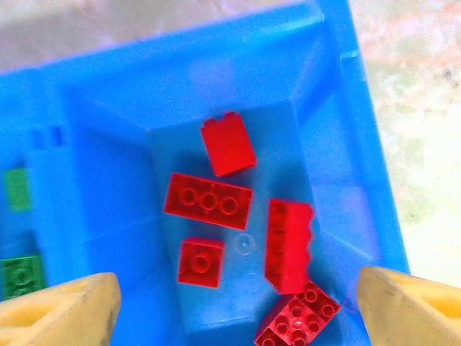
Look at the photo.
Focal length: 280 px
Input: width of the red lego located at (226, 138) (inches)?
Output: About 1.2 in across.
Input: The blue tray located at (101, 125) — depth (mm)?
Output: That's 168 mm.
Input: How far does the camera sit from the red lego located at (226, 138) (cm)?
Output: The red lego located at (226, 138) sits about 20.5 cm away.
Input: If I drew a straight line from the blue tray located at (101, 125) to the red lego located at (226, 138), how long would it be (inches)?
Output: The distance is about 3.3 in.
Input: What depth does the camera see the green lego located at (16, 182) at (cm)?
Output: 22.3 cm, roughly.
